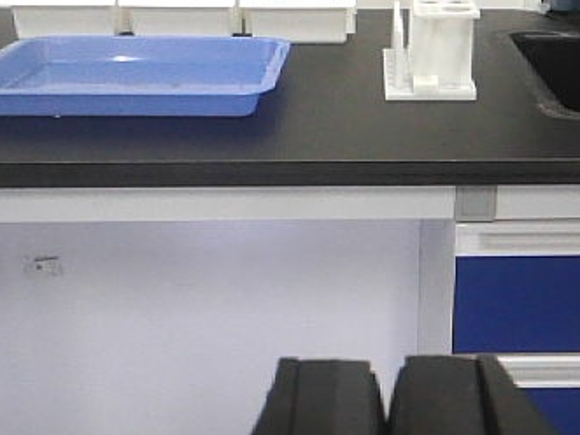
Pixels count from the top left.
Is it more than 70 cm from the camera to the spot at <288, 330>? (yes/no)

yes

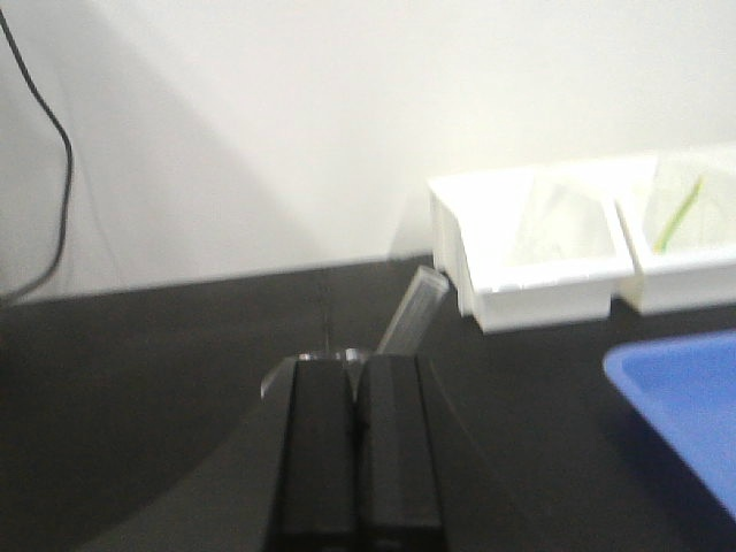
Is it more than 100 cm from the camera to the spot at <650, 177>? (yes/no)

no

